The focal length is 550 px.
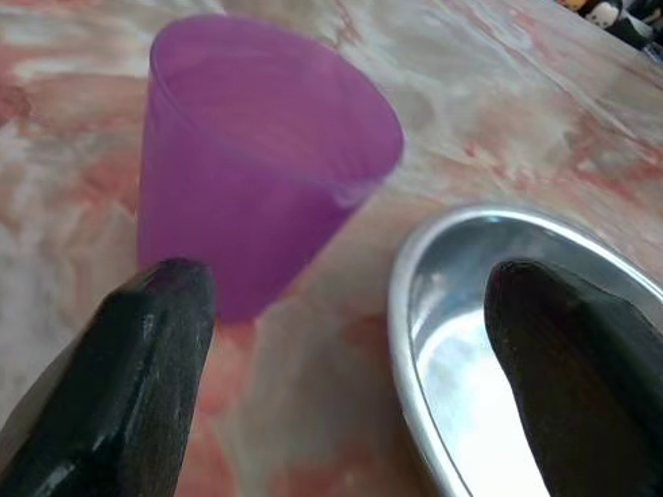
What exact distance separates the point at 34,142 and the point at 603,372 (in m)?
0.211

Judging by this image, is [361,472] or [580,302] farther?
[361,472]

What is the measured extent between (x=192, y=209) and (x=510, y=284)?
0.086m

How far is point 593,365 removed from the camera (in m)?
0.071

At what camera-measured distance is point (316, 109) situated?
172 mm

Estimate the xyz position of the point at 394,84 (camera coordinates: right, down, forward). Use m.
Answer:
(0.043, -0.114, 0.380)

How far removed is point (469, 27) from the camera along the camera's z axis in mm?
548

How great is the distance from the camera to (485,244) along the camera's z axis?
0.225 metres

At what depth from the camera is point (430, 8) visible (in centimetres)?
53.3

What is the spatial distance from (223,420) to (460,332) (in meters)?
0.106

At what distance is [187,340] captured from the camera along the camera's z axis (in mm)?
80

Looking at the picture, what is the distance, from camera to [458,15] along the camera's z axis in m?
0.561

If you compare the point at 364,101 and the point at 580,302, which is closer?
the point at 580,302

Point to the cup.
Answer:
(252, 159)

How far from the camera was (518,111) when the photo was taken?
450 millimetres

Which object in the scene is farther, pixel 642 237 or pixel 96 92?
pixel 642 237

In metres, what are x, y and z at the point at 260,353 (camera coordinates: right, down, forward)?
(-0.024, 0.036, 0.188)

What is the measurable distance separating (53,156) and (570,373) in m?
0.199
